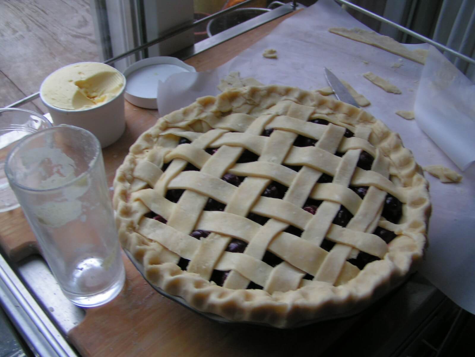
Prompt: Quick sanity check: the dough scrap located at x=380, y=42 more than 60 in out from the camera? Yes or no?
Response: No

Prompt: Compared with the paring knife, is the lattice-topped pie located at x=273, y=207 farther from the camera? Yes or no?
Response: No

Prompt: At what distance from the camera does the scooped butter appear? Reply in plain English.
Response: The distance between the lens and the scooped butter is 25.4 in.

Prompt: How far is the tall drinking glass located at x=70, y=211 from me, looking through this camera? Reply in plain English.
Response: The distance from the camera to the tall drinking glass located at x=70, y=211 is 19.8 in.

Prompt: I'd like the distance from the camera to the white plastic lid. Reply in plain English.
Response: In camera coordinates, the white plastic lid has a depth of 29.0 in.

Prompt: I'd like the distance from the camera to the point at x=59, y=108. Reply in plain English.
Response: Along the camera's viewing axis, the point at x=59, y=108 is 24.4 in out.

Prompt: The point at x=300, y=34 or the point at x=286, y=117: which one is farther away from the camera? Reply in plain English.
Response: Of the point at x=300, y=34 and the point at x=286, y=117, the one sitting further away is the point at x=300, y=34.

